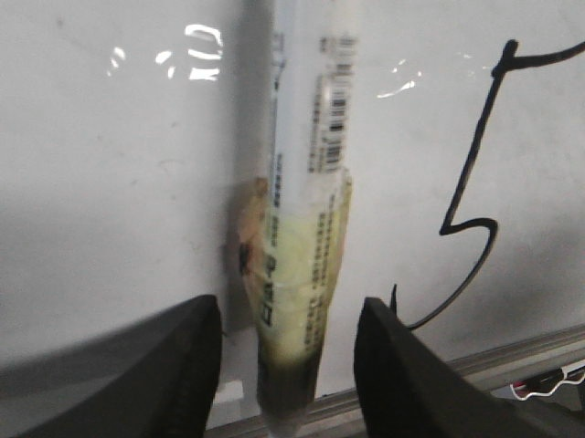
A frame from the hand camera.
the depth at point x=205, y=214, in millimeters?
113mm.

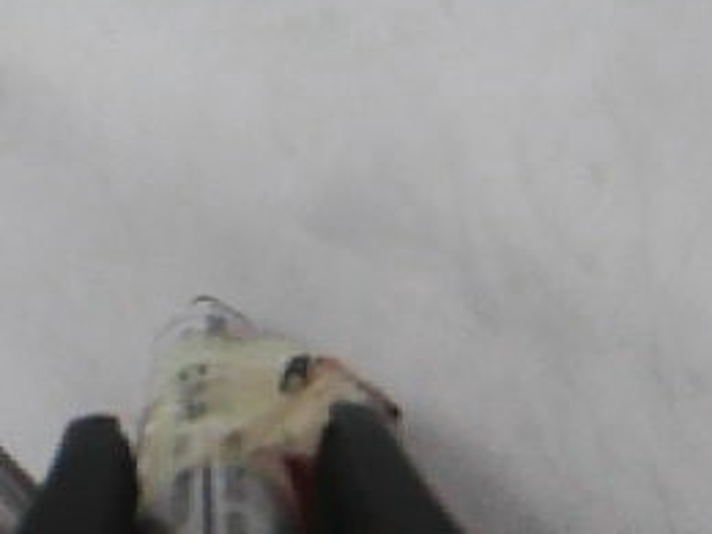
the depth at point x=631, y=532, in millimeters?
211mm.

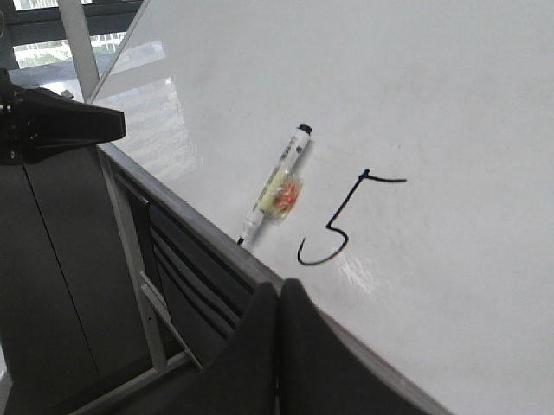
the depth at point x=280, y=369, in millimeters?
93mm.

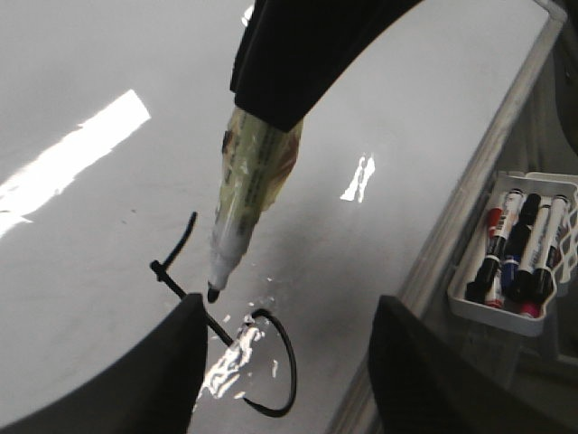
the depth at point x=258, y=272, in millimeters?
249mm.

